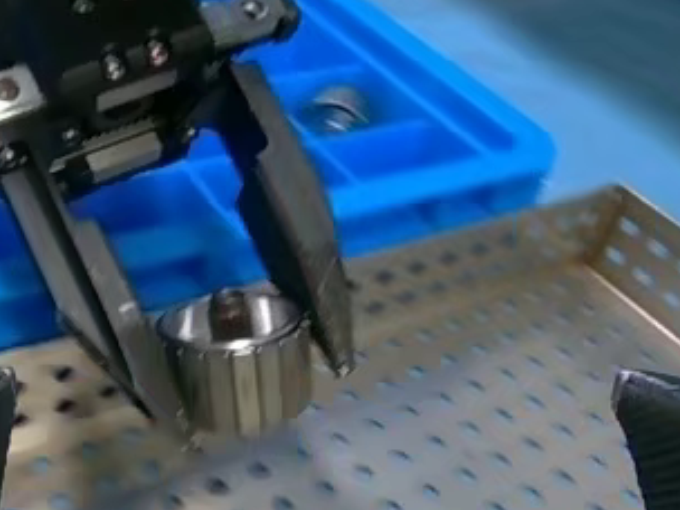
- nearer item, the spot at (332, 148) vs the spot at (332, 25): The spot at (332, 148).
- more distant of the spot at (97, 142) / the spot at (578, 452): The spot at (578, 452).
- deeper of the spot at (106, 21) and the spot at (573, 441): The spot at (573, 441).
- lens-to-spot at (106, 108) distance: 20.8 cm.
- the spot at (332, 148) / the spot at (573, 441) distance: 14.0 cm.
